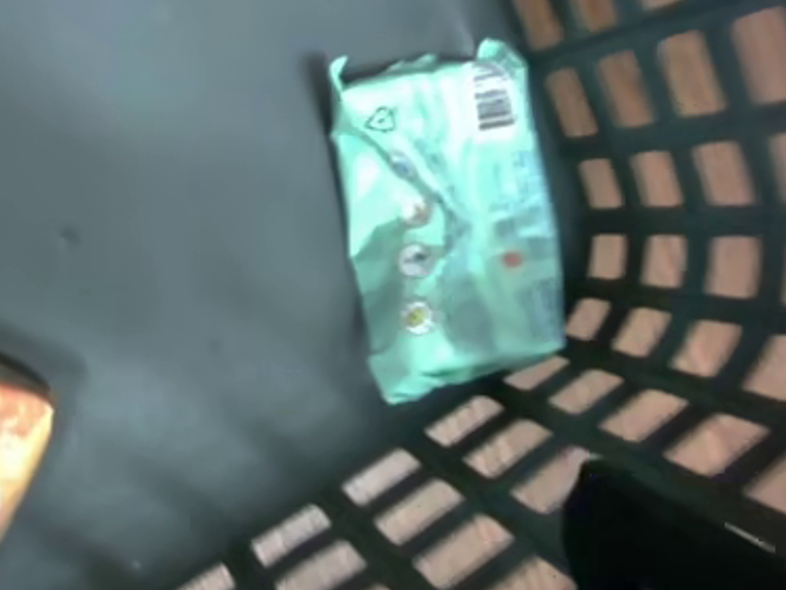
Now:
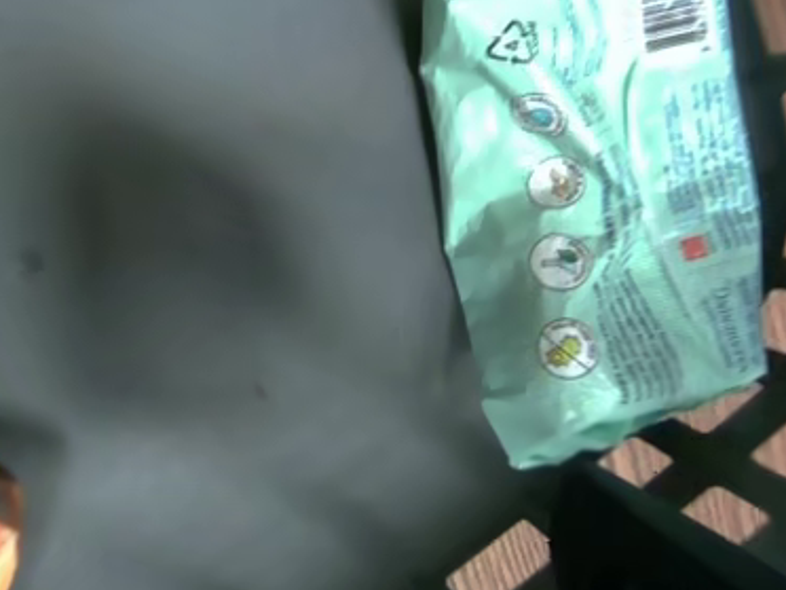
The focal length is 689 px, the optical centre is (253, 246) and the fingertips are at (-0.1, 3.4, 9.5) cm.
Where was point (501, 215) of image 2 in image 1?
[383, 233]
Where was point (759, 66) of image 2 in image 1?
[561, 145]
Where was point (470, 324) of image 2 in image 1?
[365, 308]
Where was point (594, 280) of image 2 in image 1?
[438, 273]
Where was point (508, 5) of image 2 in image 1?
[379, 97]
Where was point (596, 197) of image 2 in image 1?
[441, 221]
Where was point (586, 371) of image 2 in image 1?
[429, 330]
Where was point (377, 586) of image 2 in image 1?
[291, 493]
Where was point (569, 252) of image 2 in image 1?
[422, 254]
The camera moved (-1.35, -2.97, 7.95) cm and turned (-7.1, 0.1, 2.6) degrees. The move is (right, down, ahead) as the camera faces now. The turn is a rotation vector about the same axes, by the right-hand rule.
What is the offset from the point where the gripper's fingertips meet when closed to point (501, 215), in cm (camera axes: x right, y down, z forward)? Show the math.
In image 1: (383, 233)
Lens distortion: small
Corrected for the turn = (383, 233) rotated by (7.1, -0.1, -2.6) degrees = (380, 141)
Parallax in x = 380 - 501 = -121 px
Pixels from centre = 380 - 253 = 127 px
Depth = (focal length * move right - pixels from centre * move ahead) / parallax = (689 * (-1.35) - 127 * 7.95) / (-121) = (-930.15 - 1009.65) / (-121) = -1939.8 / (-121) = 16.0 cm
Right of the camera = (x - centre x) * depth / focal length = (501 - 253) * 16.0 / 689 = 5.8 cm
Down from the camera = (y - centre y) * depth / focal length = (215 - 246) * 16.0 / 689 = -0.7 cm
Offset = (right, down, depth) - fingertips = (5.8, -0.7, 16.0) - (-0.1, 3.4, 9.5) = (5.9, -4.1, 6.5) cm
Between the fingers? no
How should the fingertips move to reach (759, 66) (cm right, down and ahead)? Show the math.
In image 1: (561, 145)
Lens distortion: small
Corrected for the turn = (561, 145) rotated by (7.1, -0.1, -2.6) degrees = (561, 41)
Parallax in x = 561 - 759 = -198 px
Pixels from centre = 561 - 253 = 308 px
Depth = (focal length * move right - pixels from centre * move ahead) / parallax = (689 * (-1.35) - 308 * 7.95) / (-198) = (-930.15 - 2448.6) / (-198) = -3378.75 / (-198) = 17.1 cm
Right of the camera = (x - centre x) * depth / focal length = (759 - 253) * 17.1 / 689 = 12.6 cm
Down from the camera = (y - centre y) * depth / focal length = (66 - 246) * 17.1 / 689 = -4.5 cm
Offset = (right, down, depth) - fingertips = (12.6, -4.5, 17.1) - (-0.1, 3.4, 9.5) = (12.7, -7.9, 7.6) cm
Between the fingers? no
